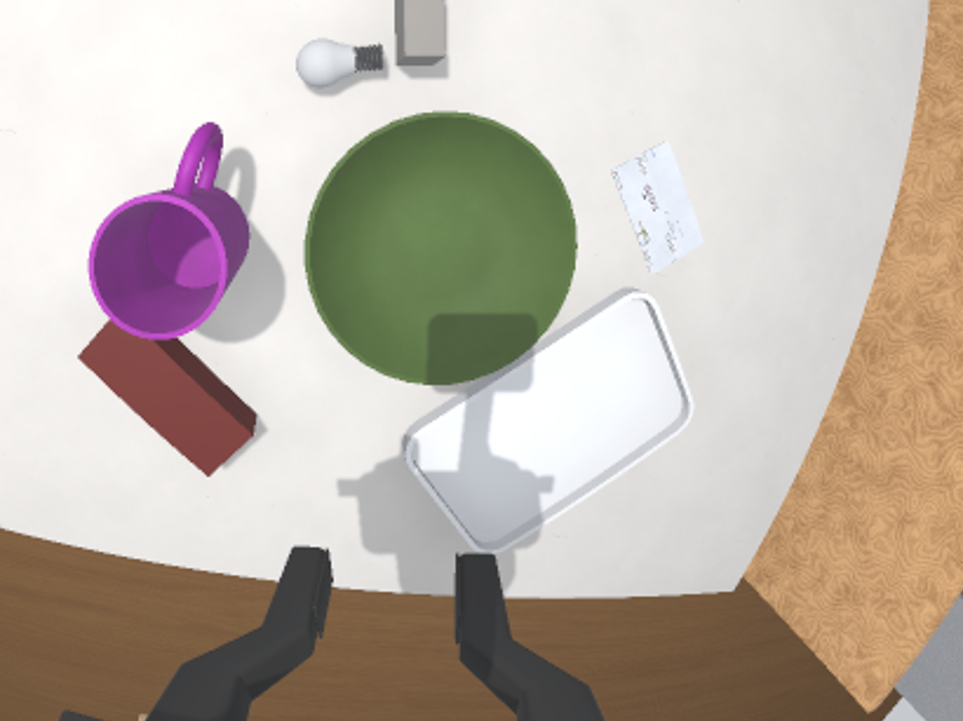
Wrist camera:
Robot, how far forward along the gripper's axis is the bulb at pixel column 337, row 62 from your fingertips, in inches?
9.3 inches from the fingertips.
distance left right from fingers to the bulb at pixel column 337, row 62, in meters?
0.048 meters left.
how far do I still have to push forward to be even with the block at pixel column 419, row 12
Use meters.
0.240 meters or so.
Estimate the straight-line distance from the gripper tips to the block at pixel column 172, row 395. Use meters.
Roughly 0.248 meters.
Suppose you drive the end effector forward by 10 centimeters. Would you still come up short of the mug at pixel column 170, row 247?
Yes
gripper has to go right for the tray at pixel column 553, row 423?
Yes
